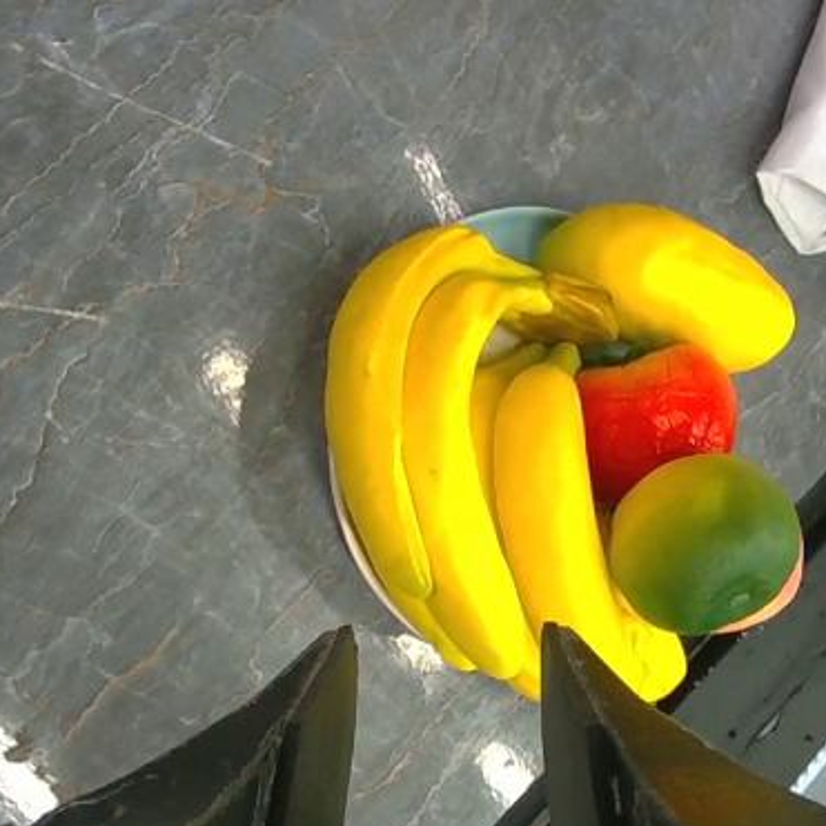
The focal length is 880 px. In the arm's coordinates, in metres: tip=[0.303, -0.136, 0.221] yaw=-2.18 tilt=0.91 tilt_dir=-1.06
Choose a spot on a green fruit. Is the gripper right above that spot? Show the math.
Green fruit: pixel (706, 539)
Where the gripper would land: (180, 542)
Gap right in the picture ≈ 0.164 m
Gap up in the picture ≈ 0.001 m
Picture right, in the arm's axes = (cos(yaw), sin(yaw)) = (cos(-2.18), sin(-2.18)) = (-0.572, -0.820)
Picture up, in the arm's axes = (-sin(yaw), cos(yaw)) = (0.820, -0.572)
Move = gap right * picture right + gap up * picture up = 0.164 * (-0.572, -0.820) + 0.001 * (0.820, -0.572) = (-0.093, -0.135) m
Target = tip + move = (0.303, -0.136) + (-0.093, -0.135) = (0.210, -0.271) m
Distance to move = sqrt((-0.093)^2 + (-0.135)^2) = 0.164 m
Lined up (within 0.02 m)? 0.164 >= 0.02, so no
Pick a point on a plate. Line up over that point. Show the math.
Plate: pixel (515, 228)
Where the gripper would land: (180, 542)
Gap right in the picture ≈ 0.144 m
Gap up in the picture ≈ 0.131 m
Picture right, in the arm's axes = (cos(yaw), sin(yaw)) = (cos(-2.18), sin(-2.18)) = (-0.572, -0.820)
Picture up, in the arm's axes = (-sin(yaw), cos(yaw)) = (0.820, -0.572)
Move = gap right * picture right + gap up * picture up = 0.144 * (-0.572, -0.820) + 0.131 * (0.820, -0.572) = (0.025, -0.193) m
Target = tip + move = (0.303, -0.136) + (0.025, -0.193) = (0.328, -0.329) m
Distance to move = sqrt(0.025^2 + (-0.193)^2) = 0.195 m
Lined up before moving (within 0.02 m)? 0.195 >= 0.02, so no
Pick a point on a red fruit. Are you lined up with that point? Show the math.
Red fruit: pixel (657, 410)
Where the gripper would land: (180, 542)
Gap right in the picture ≈ 0.173 m
Gap up in the picture ≈ 0.050 m
Picture right, in the arm's axes = (cos(yaw), sin(yaw)) = (cos(-2.18), sin(-2.18)) = (-0.572, -0.820)
Picture up, in the arm's axes = (-sin(yaw), cos(yaw)) = (0.820, -0.572)
Move = gap right * picture right + gap up * picture up = 0.173 * (-0.572, -0.820) + 0.050 * (0.820, -0.572) = (-0.058, -0.170) m
Target = tip + move = (0.303, -0.136) + (-0.058, -0.170) = (0.245, -0.306) m
Distance to move = sqrt((-0.058)^2 + (-0.170)^2) = 0.180 m
Lined up (within 0.02 m)? 0.180 >= 0.02, so no
